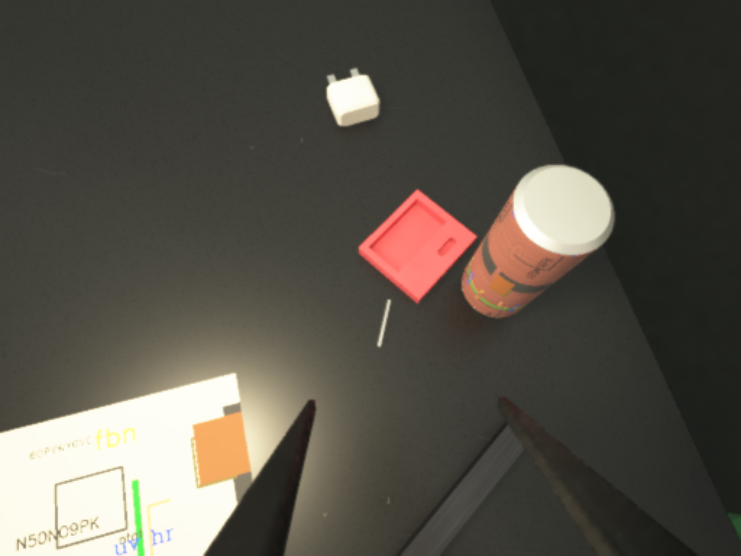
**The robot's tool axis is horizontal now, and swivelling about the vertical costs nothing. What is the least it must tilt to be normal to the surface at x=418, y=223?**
90 deg.

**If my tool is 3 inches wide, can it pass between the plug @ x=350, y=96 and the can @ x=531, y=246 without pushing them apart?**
Yes.

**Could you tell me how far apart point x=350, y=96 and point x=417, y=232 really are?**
5 inches.

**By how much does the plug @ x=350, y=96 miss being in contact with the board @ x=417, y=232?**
3 inches.

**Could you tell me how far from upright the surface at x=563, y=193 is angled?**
90 deg.

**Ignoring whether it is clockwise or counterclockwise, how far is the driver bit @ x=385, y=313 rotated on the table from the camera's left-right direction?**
77 deg.

